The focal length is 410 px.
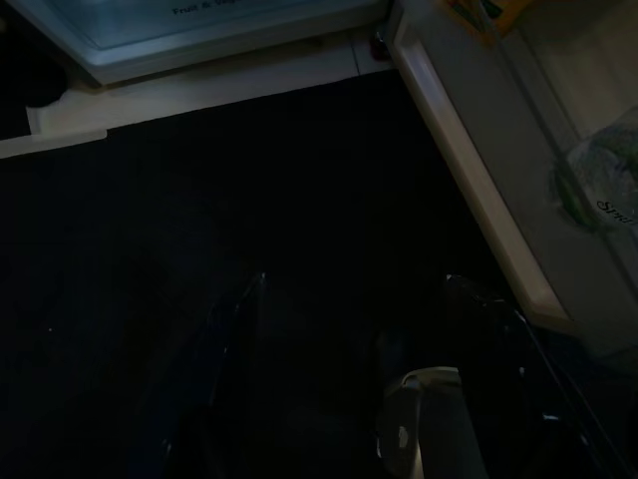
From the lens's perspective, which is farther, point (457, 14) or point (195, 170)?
point (195, 170)

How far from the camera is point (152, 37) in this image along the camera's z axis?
48.3cm

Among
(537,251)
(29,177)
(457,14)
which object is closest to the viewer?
(457,14)

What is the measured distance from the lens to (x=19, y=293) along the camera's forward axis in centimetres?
51.7

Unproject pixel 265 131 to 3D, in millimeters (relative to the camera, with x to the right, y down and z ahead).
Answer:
(-75, -144, 537)

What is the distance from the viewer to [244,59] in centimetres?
54.5

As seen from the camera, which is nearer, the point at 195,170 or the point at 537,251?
the point at 537,251

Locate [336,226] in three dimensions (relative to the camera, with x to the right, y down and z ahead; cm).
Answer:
(1.8, -1.8, 52.8)

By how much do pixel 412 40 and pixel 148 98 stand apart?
1.140 ft

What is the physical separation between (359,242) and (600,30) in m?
0.319

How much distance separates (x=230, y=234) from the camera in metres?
0.526

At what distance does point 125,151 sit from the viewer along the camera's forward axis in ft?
1.751

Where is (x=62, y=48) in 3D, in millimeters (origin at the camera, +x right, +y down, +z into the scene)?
(-285, -210, 441)

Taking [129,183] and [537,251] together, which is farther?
[129,183]

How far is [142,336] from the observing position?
51.5 centimetres

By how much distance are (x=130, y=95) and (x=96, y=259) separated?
22.3 cm

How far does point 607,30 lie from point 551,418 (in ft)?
1.153

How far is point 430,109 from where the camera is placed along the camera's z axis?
484 mm

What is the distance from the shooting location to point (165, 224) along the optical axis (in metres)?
0.527

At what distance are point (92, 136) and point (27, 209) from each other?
0.415ft

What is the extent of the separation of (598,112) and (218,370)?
0.394 metres

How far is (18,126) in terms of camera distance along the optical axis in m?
0.534

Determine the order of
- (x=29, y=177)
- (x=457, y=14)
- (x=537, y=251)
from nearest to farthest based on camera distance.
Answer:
(x=457, y=14) → (x=537, y=251) → (x=29, y=177)
